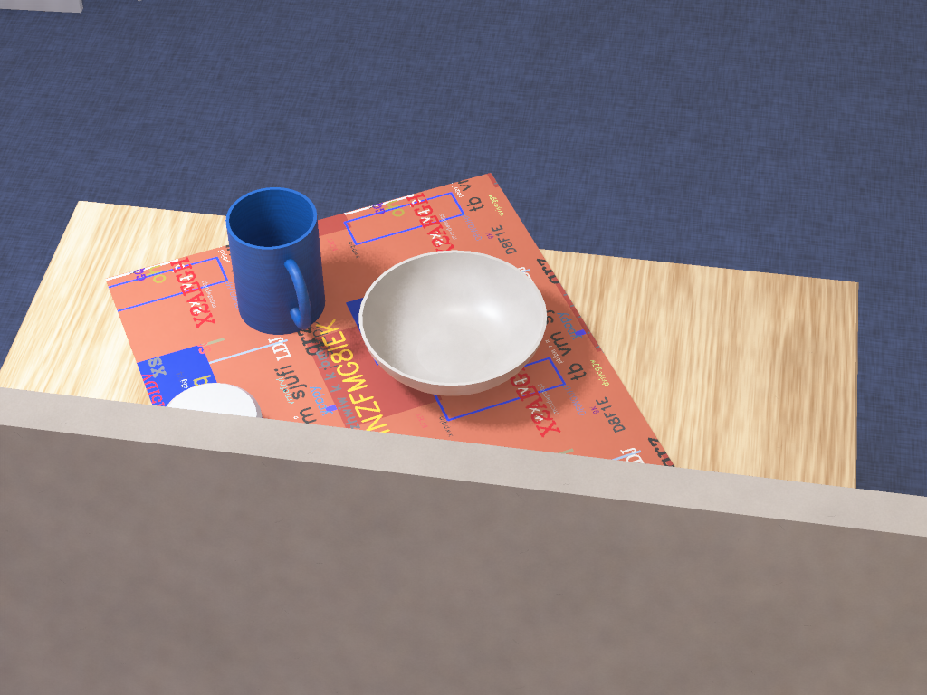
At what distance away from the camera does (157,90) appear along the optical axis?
2.844m

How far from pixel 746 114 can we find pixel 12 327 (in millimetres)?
1190

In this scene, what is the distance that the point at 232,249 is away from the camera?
1.514 metres

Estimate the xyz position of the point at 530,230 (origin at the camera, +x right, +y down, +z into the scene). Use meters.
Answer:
(0.101, -0.176, 2.608)

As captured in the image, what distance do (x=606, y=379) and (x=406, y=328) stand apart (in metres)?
0.185

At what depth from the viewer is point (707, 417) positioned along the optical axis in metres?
1.495

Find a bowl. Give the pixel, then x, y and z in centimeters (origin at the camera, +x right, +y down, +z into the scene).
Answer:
[453,321], at (-0.9, -2.3, 156.8)

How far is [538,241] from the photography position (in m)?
2.592

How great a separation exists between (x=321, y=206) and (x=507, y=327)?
1.141 metres

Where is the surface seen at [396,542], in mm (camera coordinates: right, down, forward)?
(-28, 82, 736)

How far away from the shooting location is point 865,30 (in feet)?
9.632

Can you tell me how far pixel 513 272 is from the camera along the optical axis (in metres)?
1.550

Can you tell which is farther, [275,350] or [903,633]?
[275,350]

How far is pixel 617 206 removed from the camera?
2.642 metres

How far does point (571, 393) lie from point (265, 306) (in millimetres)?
281

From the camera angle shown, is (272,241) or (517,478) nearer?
(517,478)

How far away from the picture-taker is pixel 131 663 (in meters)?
0.843

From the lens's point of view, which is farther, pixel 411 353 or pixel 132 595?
pixel 411 353
